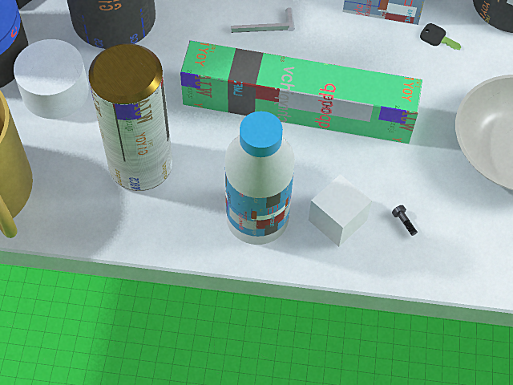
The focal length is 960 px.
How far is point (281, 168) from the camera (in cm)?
68.9
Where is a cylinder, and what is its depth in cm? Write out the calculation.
Pixel: (51, 79)
Opposite edges: (39, 41), (64, 116)
Apparent span = √((64 − 39)² + (116 − 41)²) = 79 px
Physical span ≈ 6.7 cm
Distance from the camera = focal length × physical span / apparent span = 960 × 6.7 / 79 = 81.4 cm
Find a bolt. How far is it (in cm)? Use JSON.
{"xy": [404, 218], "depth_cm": 77.6}
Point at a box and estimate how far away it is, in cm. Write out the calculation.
Pixel: (300, 91)
Opposite edges: (180, 72), (417, 112)
Apparent span = √((417 − 180)² + (112 − 72)²) = 240 px
Physical span ≈ 19.6 cm
Distance from the camera = focal length × physical span / apparent span = 960 × 19.6 / 240 = 78.4 cm
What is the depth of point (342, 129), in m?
0.82
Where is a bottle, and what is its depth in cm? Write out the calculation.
Pixel: (259, 180)
Opposite edges: (225, 178), (292, 178)
Apparent span = 292 − 225 = 67 px
Physical span ≈ 4.9 cm
Distance from the camera = focal length × physical span / apparent span = 960 × 4.9 / 67 = 70.2 cm
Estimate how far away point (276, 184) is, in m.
0.69
